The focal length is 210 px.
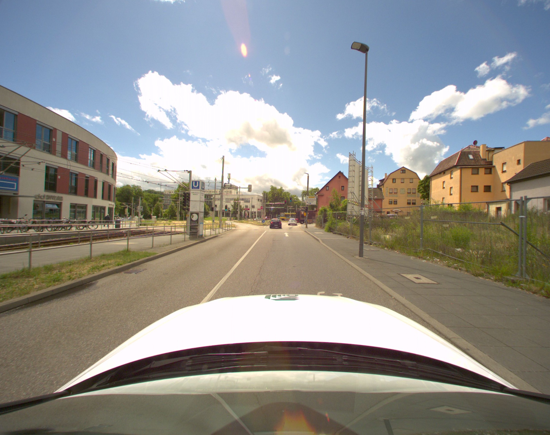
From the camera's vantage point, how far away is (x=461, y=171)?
122ft

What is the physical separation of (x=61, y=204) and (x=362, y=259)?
3231cm

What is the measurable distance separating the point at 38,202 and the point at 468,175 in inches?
2390

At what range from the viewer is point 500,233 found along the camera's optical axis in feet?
28.1

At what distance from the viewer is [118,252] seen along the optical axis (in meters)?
7.39

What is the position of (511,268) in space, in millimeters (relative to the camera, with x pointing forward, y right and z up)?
(5001, 5657, -1260)

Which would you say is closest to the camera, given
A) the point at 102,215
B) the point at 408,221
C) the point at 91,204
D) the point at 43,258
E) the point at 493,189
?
the point at 43,258

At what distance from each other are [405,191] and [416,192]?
280cm

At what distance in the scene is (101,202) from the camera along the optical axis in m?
31.3

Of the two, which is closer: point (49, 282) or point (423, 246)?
point (49, 282)

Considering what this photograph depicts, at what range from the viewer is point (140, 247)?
895 cm

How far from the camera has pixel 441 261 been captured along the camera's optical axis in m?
6.83

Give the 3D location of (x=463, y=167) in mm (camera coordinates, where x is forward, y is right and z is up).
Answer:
(36864, 33128, 8618)

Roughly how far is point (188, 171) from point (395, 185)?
5824cm

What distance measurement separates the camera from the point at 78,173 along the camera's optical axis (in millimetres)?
25779

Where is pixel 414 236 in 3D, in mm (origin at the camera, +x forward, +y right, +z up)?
(9829, 6470, -963)

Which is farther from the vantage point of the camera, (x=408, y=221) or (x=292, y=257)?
(x=408, y=221)

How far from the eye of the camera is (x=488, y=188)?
118 feet

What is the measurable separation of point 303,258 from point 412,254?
4.35 metres

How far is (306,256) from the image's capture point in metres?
8.02

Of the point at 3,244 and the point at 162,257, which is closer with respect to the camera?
the point at 162,257

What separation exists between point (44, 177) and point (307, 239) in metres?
27.9

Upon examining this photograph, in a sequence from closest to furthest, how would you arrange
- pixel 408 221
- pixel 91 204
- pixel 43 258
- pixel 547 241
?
pixel 43 258
pixel 547 241
pixel 408 221
pixel 91 204
